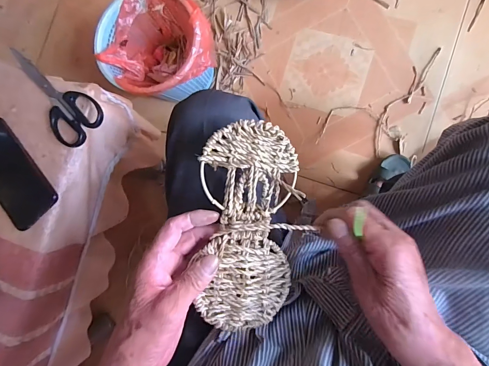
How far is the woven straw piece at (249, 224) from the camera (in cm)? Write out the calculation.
Opposite edges: (258, 120), (250, 329)
Actual size ≈ 22.4 cm
Size in pixels = √((258 − 250)² + (329 − 120)²) = 209 px
Focal length ≈ 300 px
Distance from the camera = focal length × actual size ÷ size in pixels = 300 × 22.4 ÷ 209 = 32.2 cm
